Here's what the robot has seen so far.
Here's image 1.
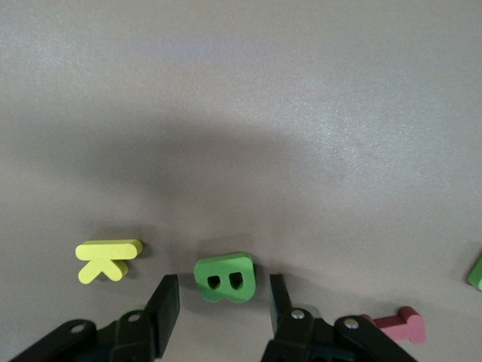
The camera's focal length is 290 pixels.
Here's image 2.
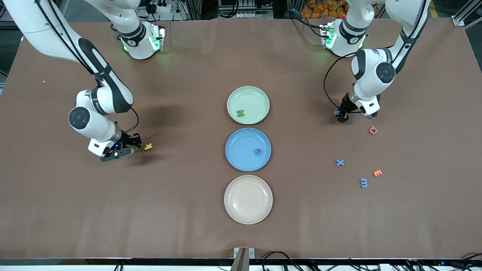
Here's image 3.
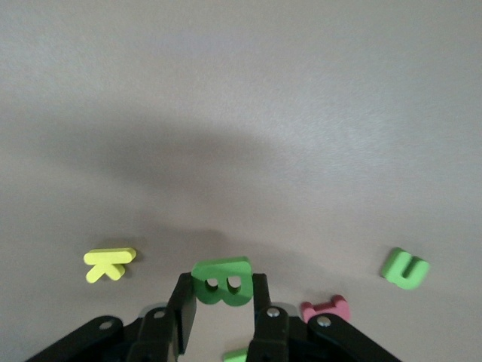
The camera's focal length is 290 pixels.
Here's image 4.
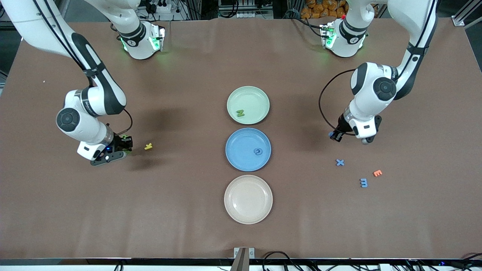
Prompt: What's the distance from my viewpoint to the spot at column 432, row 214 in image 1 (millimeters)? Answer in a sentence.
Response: Looking through the camera, the spot at column 432, row 214 in image 1 is about 149 millimetres away.

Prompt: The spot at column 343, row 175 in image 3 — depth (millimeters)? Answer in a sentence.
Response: The camera is separated from the spot at column 343, row 175 in image 3 by 196 millimetres.

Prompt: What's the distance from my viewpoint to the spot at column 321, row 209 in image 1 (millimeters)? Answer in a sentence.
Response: The estimated depth of the spot at column 321, row 209 in image 1 from the camera is 151 millimetres.

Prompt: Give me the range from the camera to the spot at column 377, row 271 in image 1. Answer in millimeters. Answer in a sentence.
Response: The spot at column 377, row 271 in image 1 lies at roughly 154 millimetres from the camera.

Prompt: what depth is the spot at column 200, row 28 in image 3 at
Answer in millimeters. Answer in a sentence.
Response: Along the camera's viewing axis, the spot at column 200, row 28 in image 3 is 183 millimetres out.

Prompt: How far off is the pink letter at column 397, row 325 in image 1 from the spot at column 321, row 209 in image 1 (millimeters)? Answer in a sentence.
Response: The real-world distance between the spot at column 321, row 209 in image 1 and the pink letter at column 397, row 325 in image 1 is approximately 72 millimetres.

